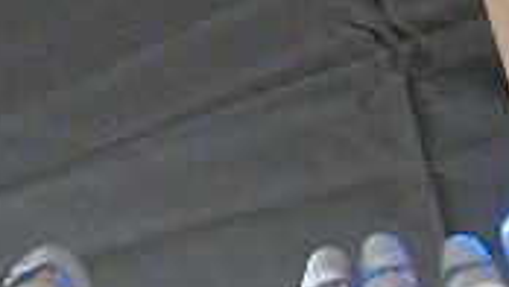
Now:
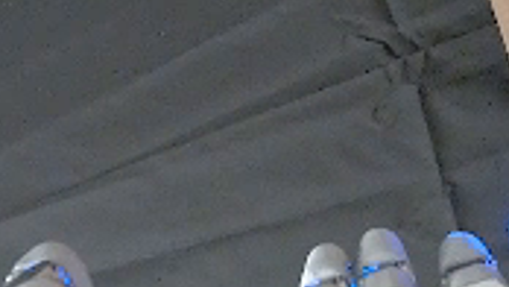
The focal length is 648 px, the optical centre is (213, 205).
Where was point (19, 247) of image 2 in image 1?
[4, 230]
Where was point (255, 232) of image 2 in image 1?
[239, 219]
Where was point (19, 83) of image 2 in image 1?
[4, 62]
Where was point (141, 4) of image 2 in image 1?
out of view
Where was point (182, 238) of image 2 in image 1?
[165, 223]
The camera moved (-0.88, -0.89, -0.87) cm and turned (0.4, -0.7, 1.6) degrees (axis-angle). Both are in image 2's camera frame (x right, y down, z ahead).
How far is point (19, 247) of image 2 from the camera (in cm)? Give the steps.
Same point in image 1: (4, 230)
Lens distortion: small
Corrected for the turn = (4, 230) rotated by (-0.4, 0.7, -1.6) degrees = (13, 240)
Shift in y = 240 − 247 = -7 px, too small to triangulate
Depth ≈ 77.4 cm
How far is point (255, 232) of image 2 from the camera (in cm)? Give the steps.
Same point in image 1: (239, 219)
Lens distortion: small
Corrected for the turn = (239, 219) rotated by (-0.4, 0.7, -1.6) degrees = (247, 223)
Shift in y = 223 − 232 = -9 px, too small to triangulate
Depth ≈ 67.4 cm
